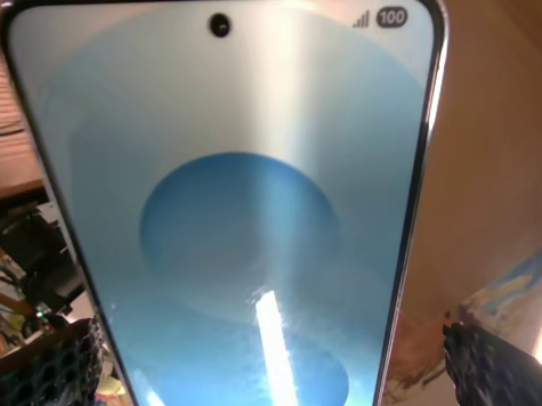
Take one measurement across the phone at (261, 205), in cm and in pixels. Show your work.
Actual size ≈ 7.1 cm
Endpoints: (58, 205), (415, 205)
Apparent size = 415 − 58 = 357 px
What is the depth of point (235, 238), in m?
0.077
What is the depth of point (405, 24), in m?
0.058
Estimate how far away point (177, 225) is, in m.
0.076
